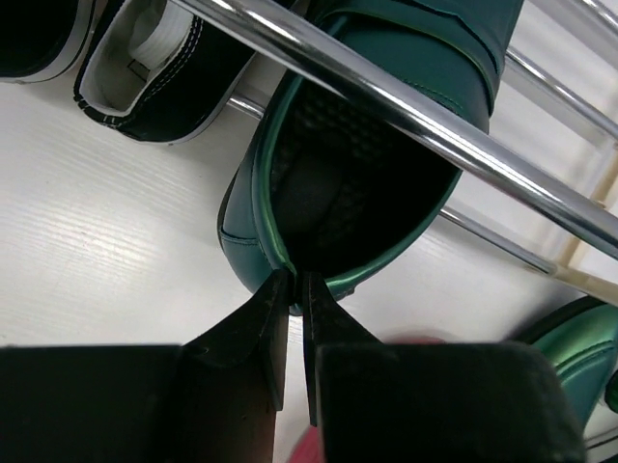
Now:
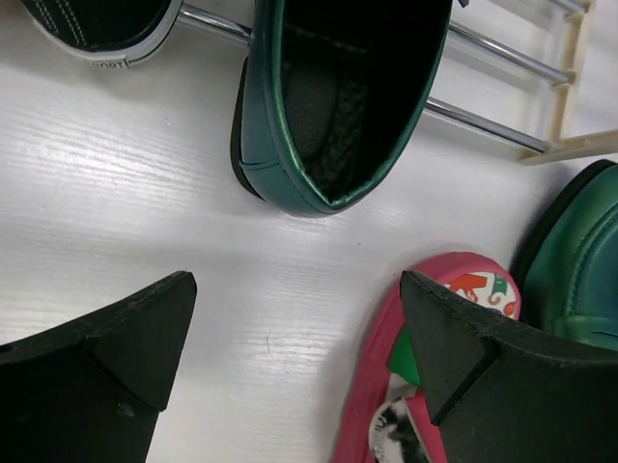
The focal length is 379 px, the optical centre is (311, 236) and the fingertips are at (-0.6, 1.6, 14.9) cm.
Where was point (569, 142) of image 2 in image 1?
[574, 273]
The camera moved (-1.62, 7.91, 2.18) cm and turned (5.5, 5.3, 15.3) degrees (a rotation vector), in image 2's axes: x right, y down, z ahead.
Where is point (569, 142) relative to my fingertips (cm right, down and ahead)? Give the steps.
In image 1: (574, 273)
Lens distortion: small
Without the rotation = (574, 273) rotated by (-5.5, -5.3, -15.3) degrees = (532, 244)
Disparity in y = 244 - 142 = 102 px
Pixels from centre = 244 - 236 = 8 px
Depth = (focal length * move down - pixels from centre * move ahead) / disparity = (379 * 7.91 - 8 * 2.18) / 102 = (2997.89 - 17.44) / 102 = 2980.45 / 102 = 29.2 cm
Right of the camera ≈ 20.1 cm
Down from the camera ≈ -7.4 cm
Offset = (right, down, depth) - fingertips = (20.1, -7.4, 29.2) - (-0.6, 1.6, 14.9) = (20.7, -9.0, 14.3) cm
Between the fingers? no
